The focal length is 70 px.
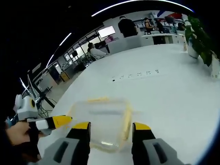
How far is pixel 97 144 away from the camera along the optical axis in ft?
0.466

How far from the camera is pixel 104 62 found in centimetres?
70.6

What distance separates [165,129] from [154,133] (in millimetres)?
27

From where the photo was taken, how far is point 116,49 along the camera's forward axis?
0.809 metres

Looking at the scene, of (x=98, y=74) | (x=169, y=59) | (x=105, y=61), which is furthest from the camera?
(x=105, y=61)

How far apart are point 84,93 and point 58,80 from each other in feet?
19.367

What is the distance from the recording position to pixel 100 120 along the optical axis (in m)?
0.202

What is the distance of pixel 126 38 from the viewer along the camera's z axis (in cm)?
69.1

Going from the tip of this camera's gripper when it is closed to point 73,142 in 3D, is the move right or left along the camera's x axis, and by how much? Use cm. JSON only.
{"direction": "left", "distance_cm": 4.5}

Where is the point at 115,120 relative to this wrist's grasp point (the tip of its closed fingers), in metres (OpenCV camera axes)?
(0.002, 0.035, 0.054)

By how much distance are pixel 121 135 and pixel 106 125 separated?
2.32 inches

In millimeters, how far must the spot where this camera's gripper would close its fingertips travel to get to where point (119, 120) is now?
62

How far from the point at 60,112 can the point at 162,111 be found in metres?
0.485

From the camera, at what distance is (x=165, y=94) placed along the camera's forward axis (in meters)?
0.169

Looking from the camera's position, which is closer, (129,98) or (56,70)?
(129,98)

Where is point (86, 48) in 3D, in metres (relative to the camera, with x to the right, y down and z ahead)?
(-1.859, -3.061, 4.799)

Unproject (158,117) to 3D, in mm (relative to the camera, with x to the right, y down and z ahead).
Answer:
(115, 71, 137)

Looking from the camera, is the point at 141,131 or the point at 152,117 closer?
the point at 141,131

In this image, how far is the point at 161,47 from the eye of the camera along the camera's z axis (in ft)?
1.538

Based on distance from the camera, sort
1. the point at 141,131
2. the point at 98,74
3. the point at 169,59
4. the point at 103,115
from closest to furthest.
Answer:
1. the point at 141,131
2. the point at 103,115
3. the point at 169,59
4. the point at 98,74

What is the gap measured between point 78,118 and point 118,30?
182.77 inches

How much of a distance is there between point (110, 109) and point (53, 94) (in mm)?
4948

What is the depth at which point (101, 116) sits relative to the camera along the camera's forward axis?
213 millimetres

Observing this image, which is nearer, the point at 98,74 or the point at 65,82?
the point at 98,74

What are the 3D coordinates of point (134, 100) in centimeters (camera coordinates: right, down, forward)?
(7.4, 3.6, 21.1)

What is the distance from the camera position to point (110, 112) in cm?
21.2

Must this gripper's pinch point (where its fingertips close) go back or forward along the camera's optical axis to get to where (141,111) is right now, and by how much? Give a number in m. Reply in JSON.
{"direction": "forward", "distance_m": 0.043}
